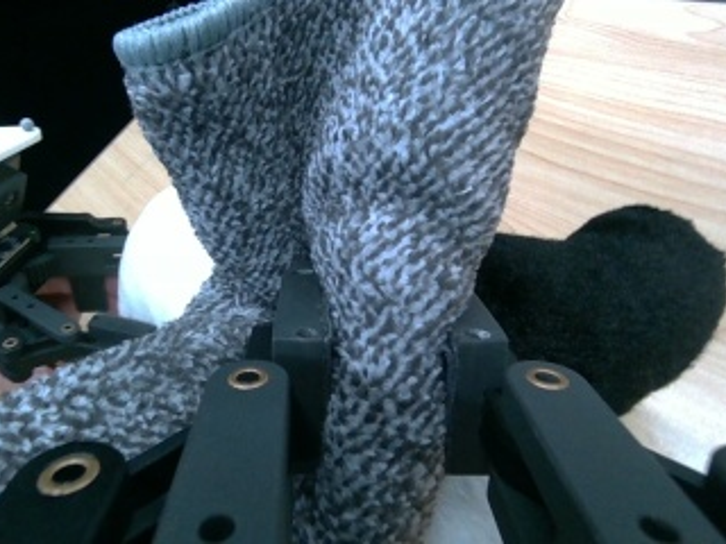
the surface at [153, 166] vs the grey knitted garment at pixel [348, 184], which is further away the surface at [153, 166]
Compute the norm of the vector from the grey knitted garment at pixel [348, 184] to the surface at [128, 168]. 0.429 metres
camera-to-surface at [693, 393] minus camera-to-surface at [350, 130]? 0.126 metres
Can you tell how far the surface at [162, 105] is from the camera? 0.081 metres
How far away from the viewer does the surface at [586, 434] sit? 0.063 metres
